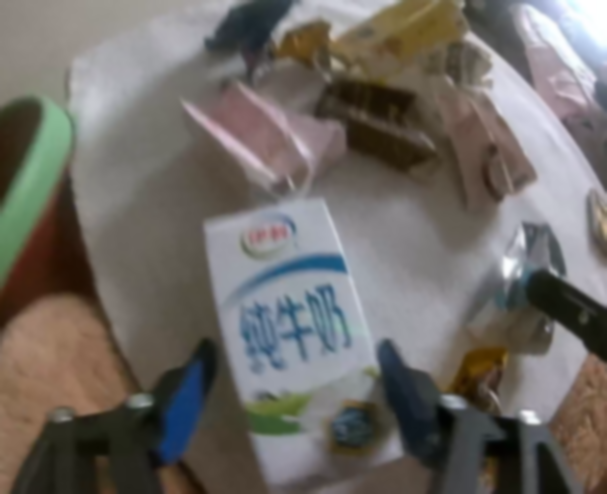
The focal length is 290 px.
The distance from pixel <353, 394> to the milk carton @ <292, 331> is 2.9 centimetres.
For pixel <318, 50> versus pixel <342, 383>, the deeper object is pixel <318, 50>.
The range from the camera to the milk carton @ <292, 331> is 8.9 centimetres.
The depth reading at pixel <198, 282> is 13.0 centimetres.
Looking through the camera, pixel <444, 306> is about 14.1 centimetres away.
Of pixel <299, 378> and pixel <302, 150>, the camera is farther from pixel <302, 150>.
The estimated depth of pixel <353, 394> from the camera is 8.4 centimetres.
